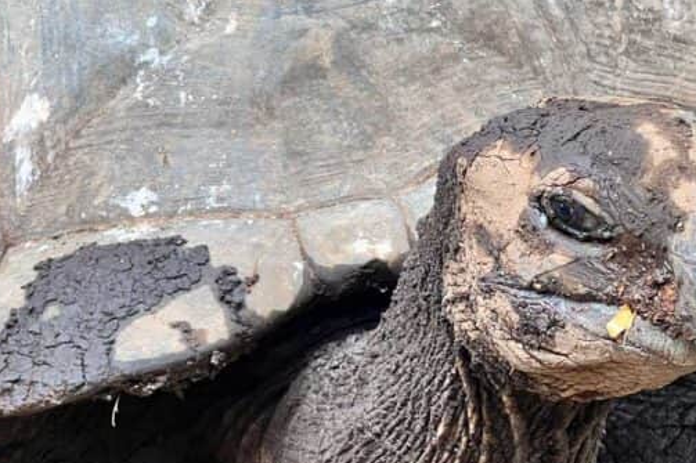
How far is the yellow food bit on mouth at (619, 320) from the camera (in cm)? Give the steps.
Edges: (632, 309), (609, 337)
Physical size ~ 4.7 cm
Apparent size = sqrt((632 - 609)**2 + (337 - 309)**2) = 36 px
Focal length ~ 1540 px
Depth = focal length * physical size / apparent size = 1540 * 4.7 / 36 = 201.1 cm
